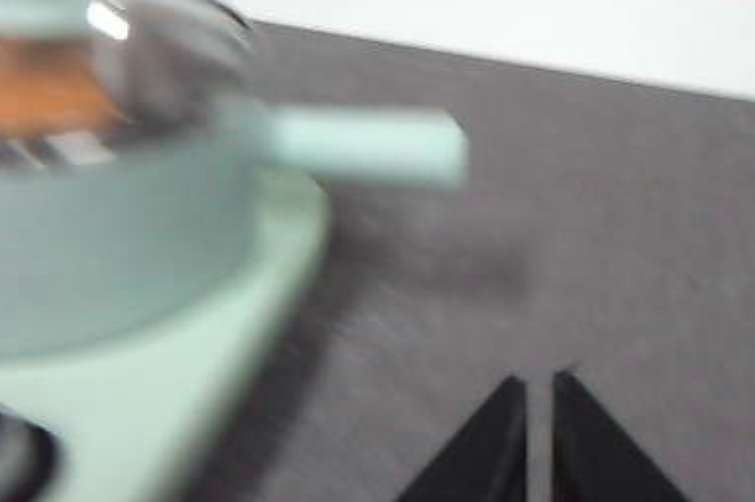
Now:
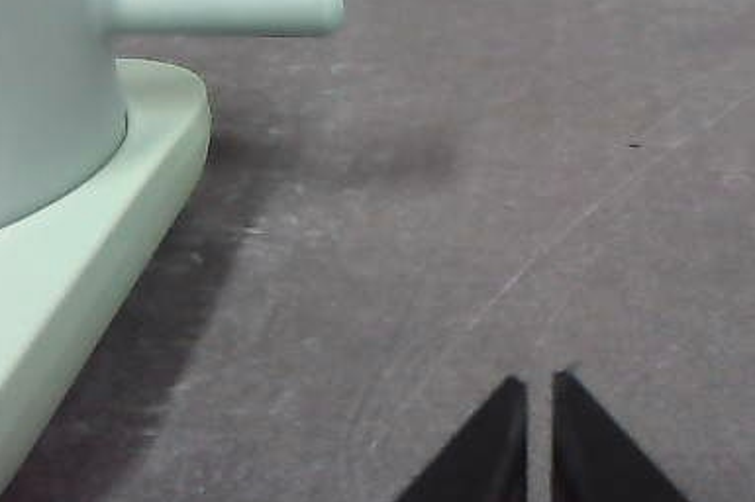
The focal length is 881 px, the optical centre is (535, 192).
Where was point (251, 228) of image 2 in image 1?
[342, 325]
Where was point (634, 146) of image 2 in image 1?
[692, 283]
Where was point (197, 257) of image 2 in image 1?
[294, 349]
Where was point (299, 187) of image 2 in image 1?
[386, 285]
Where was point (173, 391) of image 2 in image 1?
[266, 483]
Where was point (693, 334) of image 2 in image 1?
[723, 498]
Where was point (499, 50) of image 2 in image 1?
[578, 160]
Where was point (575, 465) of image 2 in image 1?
on the gripper
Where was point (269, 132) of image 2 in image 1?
[365, 223]
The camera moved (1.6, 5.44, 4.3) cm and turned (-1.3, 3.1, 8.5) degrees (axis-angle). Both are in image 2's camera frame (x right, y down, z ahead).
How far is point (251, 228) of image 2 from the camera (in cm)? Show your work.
In image 1: (342, 325)
Lens distortion: small
With the camera's turn undone = (342, 325) rotated by (1.3, -3.1, -8.5) degrees = (313, 337)
Disparity in y = 337 - 228 = 109 px
Pixels from centre = 337 - 192 = 145 px
Depth = (focal length * move down - pixels from centre * move ahead) / disparity = (881 * 5.44 - 145 * 4.3) / 109 = (4792.64 - 623.5) / 109 = 4169.14 / 109 = 38.2 cm
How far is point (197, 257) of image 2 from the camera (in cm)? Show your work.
In image 1: (294, 349)
Lens distortion: small
With the camera's turn undone = (294, 349) rotated by (1.3, -3.1, -8.5) degrees = (268, 369)
Disparity in y = 369 - 257 = 112 px
Pixels from centre = 369 - 192 = 177 px
Depth = (focal length * move down - pixels from centre * move ahead) / disparity = (881 * 5.44 - 177 * 4.3) / 112 = (4792.64 - 761.1) / 112 = 4031.54 / 112 = 36.0 cm
